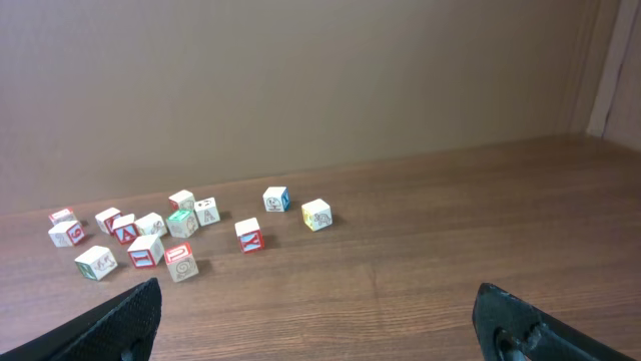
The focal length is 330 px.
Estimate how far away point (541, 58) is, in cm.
57.1
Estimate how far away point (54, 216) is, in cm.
53.9
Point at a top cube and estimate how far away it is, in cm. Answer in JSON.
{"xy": [276, 194], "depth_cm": 50.7}
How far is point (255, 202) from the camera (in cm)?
55.5
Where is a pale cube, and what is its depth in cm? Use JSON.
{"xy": [316, 212], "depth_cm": 44.9}
